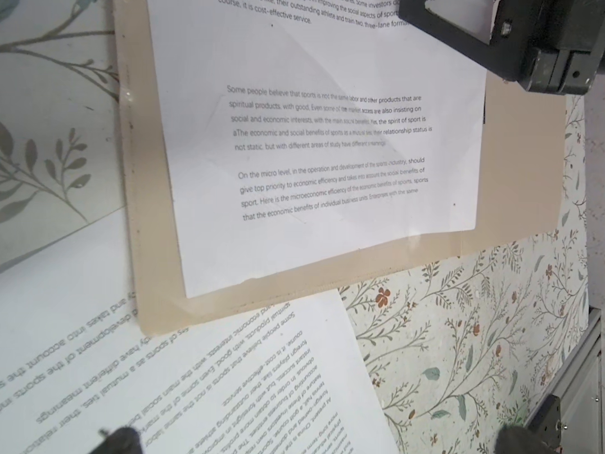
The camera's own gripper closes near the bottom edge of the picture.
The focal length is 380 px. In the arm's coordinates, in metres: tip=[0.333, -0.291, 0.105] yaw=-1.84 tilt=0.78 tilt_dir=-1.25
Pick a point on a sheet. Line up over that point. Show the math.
Sheet: at (324, 110)
Going straight down, the gripper lands at: (178, 340)
Offset right in the image ≈ 0.085 m
Offset up in the image ≈ 0.110 m
Image right, in the arm's axes = (cos(yaw), sin(yaw)) = (cos(-1.84), sin(-1.84)) = (-0.266, -0.964)
Image up, in the arm's axes = (-sin(yaw), cos(yaw)) = (0.964, -0.266)
Move = offset right · image right + offset up · image up = 0.085 · (-0.266, -0.964) + 0.110 · (0.964, -0.266) = (0.083, -0.111) m
Goal = tip + move = (0.333, -0.291) + (0.083, -0.111) = (0.416, -0.402) m
Distance to move = √(0.083² + (-0.111)²) = 0.139 m
Lined up before moving (within 0.02 m)? 0.139 ≥ 0.02, so no
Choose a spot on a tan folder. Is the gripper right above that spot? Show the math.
Tan folder: at (519, 192)
Going straight down, the gripper lands at: (178, 340)
Offset right in the image ≈ 0.350 m
Offset up in the image ≈ 0.071 m
Image right, in the arm's axes = (cos(yaw), sin(yaw)) = (cos(-1.84), sin(-1.84)) = (-0.266, -0.964)
Image up, in the arm's axes = (-sin(yaw), cos(yaw)) = (0.964, -0.266)
Move = offset right · image right + offset up · image up = 0.350 · (-0.266, -0.964) + 0.071 · (0.964, -0.266) = (-0.025, -0.356) m
Goal = tip + move = (0.333, -0.291) + (-0.025, -0.356) = (0.308, -0.647) m
Distance to move = √((-0.025)² + (-0.356)²) = 0.357 m
Lined up (within 0.02 m)? 0.357 ≥ 0.02, so no
